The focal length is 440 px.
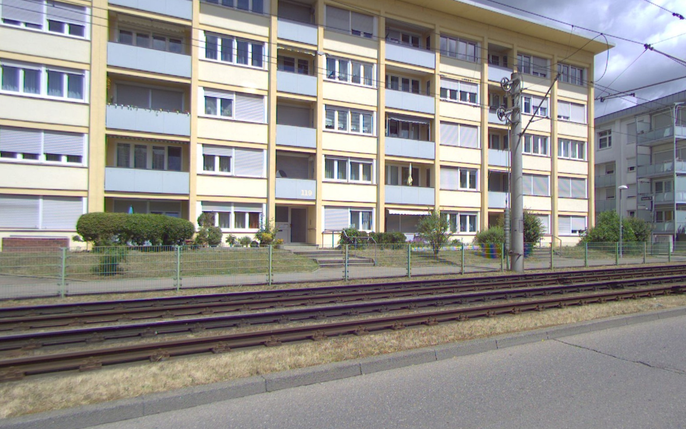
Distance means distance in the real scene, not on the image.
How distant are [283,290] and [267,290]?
16.9 inches

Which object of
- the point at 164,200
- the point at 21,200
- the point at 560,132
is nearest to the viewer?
the point at 21,200

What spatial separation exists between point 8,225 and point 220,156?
29.4 ft

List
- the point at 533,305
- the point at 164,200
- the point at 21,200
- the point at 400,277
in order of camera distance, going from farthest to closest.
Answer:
the point at 164,200 → the point at 21,200 → the point at 400,277 → the point at 533,305

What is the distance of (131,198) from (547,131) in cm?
2659

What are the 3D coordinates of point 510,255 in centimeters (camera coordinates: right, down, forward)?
(677, 159, 1739)

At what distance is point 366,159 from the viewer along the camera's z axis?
2465cm

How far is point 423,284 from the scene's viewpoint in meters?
11.6

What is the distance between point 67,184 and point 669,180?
4558 cm

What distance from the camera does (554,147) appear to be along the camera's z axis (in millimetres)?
30228

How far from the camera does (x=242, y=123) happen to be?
2178 centimetres

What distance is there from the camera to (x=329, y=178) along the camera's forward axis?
23.5 metres

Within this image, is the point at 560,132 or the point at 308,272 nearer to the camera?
the point at 308,272

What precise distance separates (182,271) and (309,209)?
10.4m

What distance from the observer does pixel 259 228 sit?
20354 millimetres

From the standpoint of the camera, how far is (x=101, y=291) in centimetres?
1057

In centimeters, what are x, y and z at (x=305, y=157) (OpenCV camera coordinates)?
(-208, -298, 2404)

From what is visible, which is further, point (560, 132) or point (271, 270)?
point (560, 132)

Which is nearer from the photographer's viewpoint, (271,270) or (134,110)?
(271,270)

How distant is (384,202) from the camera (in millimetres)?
24697

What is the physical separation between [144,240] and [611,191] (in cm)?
4839

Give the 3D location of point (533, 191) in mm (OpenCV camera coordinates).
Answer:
(13035, -1532, 29646)

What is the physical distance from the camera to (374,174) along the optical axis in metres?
24.7
